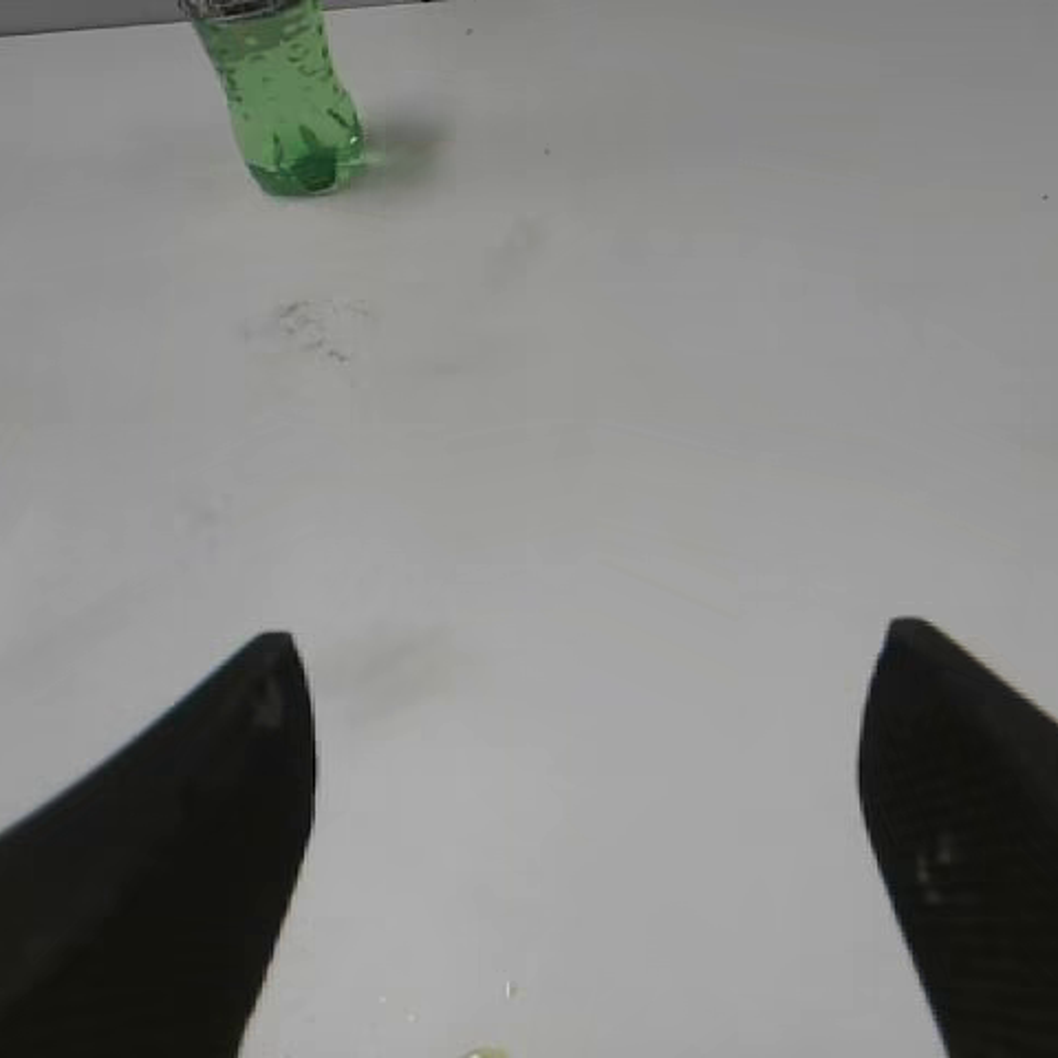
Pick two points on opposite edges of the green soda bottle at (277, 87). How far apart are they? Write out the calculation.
True span ≈ 5.3 cm
Edges: (228, 108), (334, 64)
Apparent span = √((334 - 228)² + (108 - 64)²) = 115 px
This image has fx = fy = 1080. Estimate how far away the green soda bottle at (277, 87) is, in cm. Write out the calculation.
Distance = focal length · true span / apparent span = 1080 · 5.3 / 115 = 49.8 cm
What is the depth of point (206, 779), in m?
0.089
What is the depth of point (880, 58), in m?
0.572
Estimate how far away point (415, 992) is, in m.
0.319
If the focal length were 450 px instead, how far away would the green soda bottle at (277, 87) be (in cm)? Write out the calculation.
Distance = focal length · true span / apparent span = 450 · 5.3 / 115 = 20.7 cm
